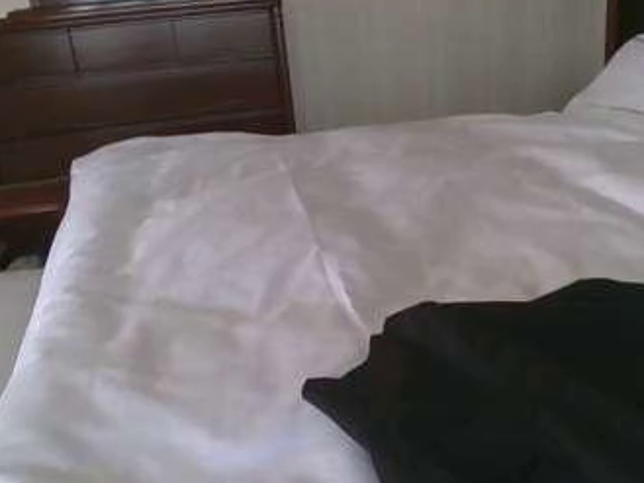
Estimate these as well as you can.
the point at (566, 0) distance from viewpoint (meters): 3.43
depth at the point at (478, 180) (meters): 1.05
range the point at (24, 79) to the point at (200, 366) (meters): 2.42
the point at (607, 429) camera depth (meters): 0.42
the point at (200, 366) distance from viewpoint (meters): 0.60
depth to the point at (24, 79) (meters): 2.75
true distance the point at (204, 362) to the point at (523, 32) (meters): 3.17
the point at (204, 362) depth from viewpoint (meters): 0.60
